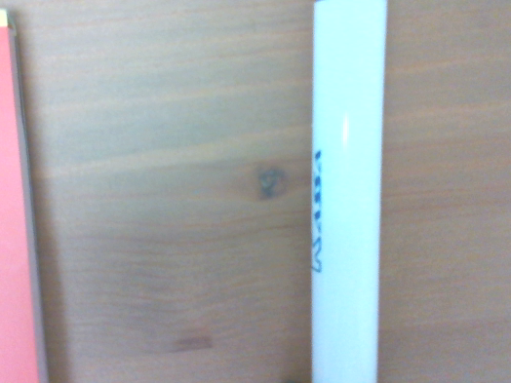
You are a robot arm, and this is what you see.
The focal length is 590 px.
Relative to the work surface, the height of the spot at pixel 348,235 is 2.0 cm.
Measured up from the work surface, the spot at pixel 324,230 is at 1.7 cm.
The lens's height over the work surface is 13.8 cm.
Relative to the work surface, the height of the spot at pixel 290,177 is 0.0 cm.
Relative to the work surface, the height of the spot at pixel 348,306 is 1.8 cm.
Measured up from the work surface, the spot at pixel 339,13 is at 2.1 cm.
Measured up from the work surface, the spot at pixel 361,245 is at 1.9 cm.
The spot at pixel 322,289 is 1.5 cm above the work surface.
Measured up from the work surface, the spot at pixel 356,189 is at 2.0 cm.
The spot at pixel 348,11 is 2.1 cm above the work surface.
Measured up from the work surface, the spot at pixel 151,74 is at 0.0 cm.
